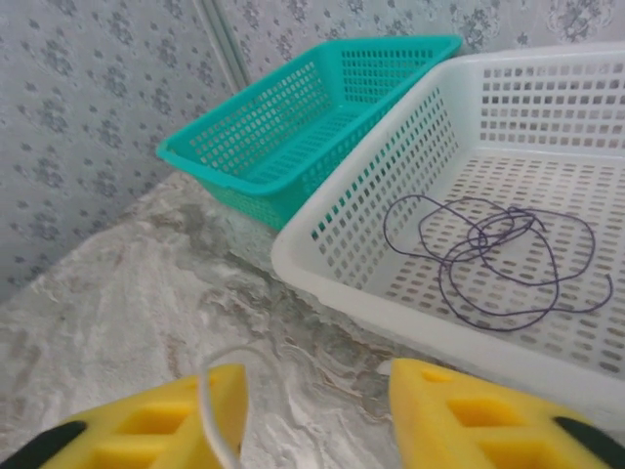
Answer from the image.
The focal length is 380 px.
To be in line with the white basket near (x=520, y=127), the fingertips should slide 22.8 cm to the right.
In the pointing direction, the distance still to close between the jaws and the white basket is 35.9 cm.
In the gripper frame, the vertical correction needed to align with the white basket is 0.1 cm up.
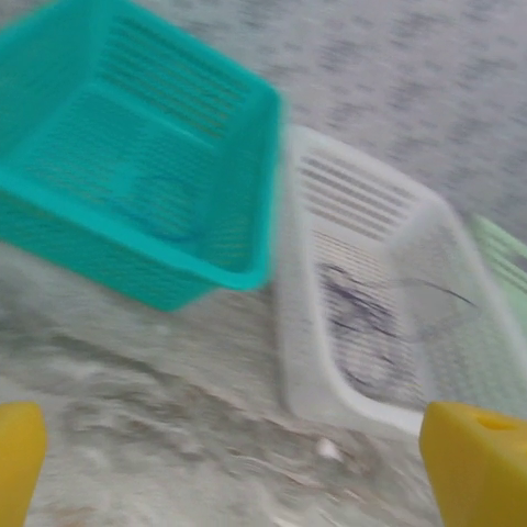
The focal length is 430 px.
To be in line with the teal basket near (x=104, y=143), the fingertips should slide 14.0 cm to the left.
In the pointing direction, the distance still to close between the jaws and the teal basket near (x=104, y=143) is 41.4 cm.
